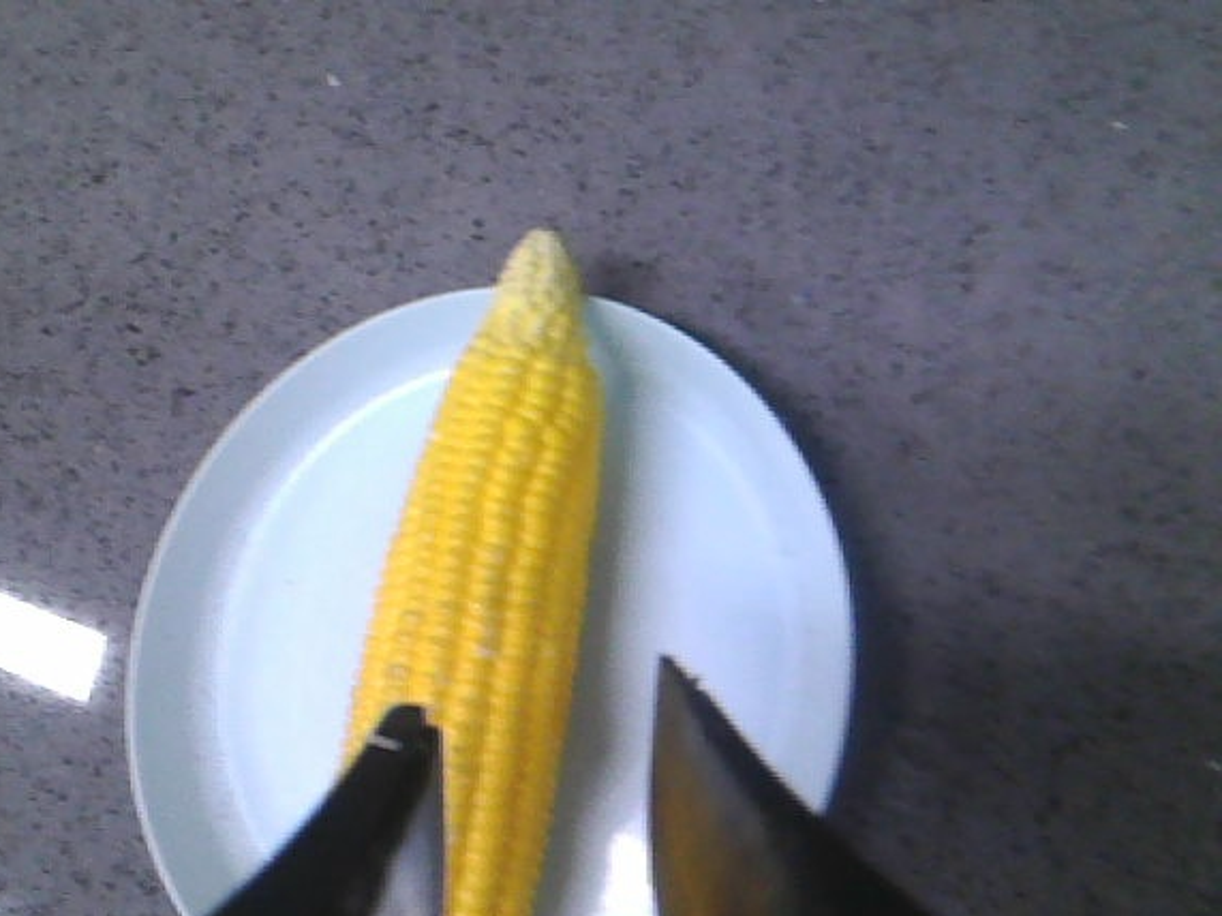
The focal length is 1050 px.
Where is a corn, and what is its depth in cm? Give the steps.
Location: (478, 619)
Endpoints: (374, 610), (577, 643)
Size in pixels = sqrt((577 - 374)**2 + (643 - 610)**2) = 206 px
Physical size ~ 4.5 cm
Distance = focal length * physical size / size in pixels = 1050 * 4.5 / 206 = 22.9 cm
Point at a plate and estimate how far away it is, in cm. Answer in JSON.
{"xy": [715, 572], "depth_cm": 24.2}
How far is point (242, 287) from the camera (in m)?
0.319
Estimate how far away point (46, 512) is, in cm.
32.6
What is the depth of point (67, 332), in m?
0.340
